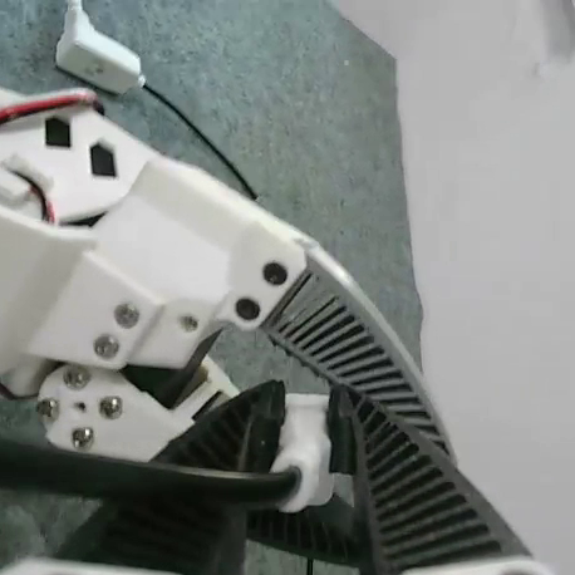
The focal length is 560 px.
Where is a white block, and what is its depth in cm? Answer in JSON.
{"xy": [96, 53], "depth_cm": 37.9}
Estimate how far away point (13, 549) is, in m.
0.292
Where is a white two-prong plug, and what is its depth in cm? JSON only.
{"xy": [304, 448], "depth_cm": 11.9}
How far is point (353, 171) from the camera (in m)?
0.618
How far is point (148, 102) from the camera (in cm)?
43.7
